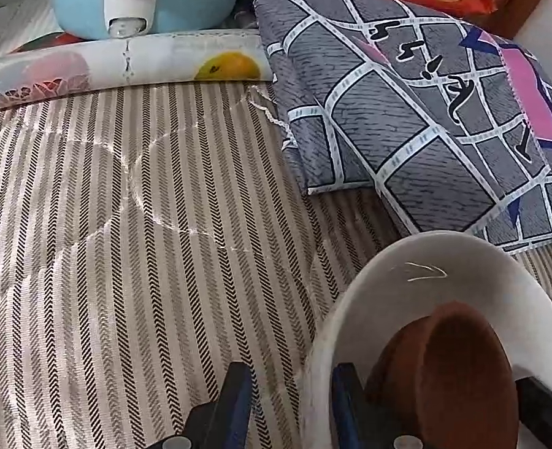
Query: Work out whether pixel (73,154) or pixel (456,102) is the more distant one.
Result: Pixel (456,102) is deeper.
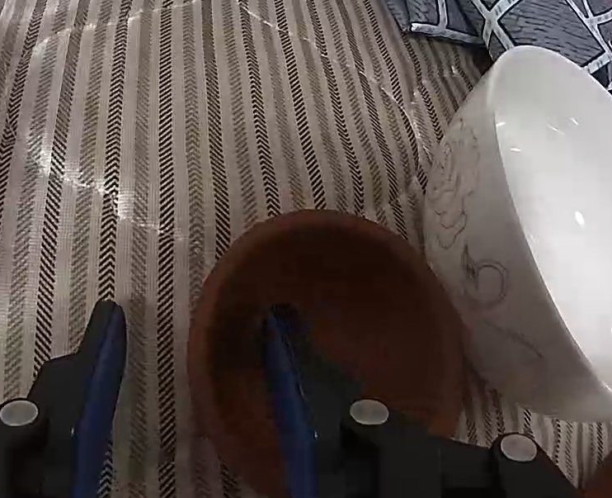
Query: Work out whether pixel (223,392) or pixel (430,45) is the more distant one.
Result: Pixel (430,45) is deeper.
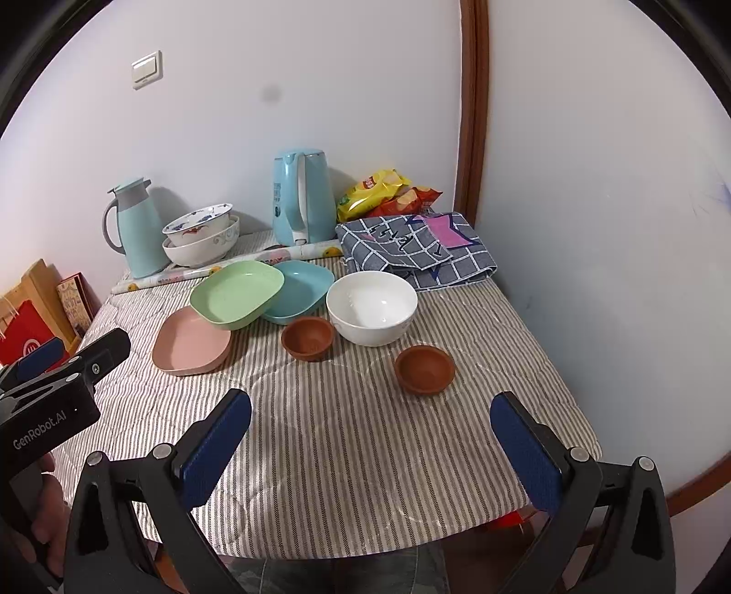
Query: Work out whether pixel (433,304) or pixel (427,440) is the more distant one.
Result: Pixel (433,304) is deeper.
